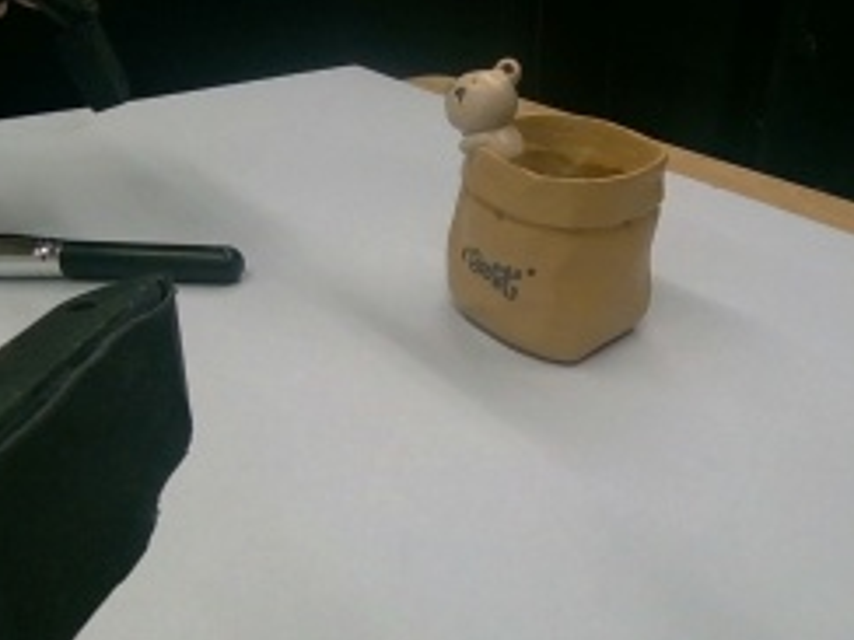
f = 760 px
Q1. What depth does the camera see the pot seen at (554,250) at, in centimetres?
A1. Depth: 27.3 centimetres.

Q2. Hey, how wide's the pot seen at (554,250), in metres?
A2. Somewhere near 0.076 metres.

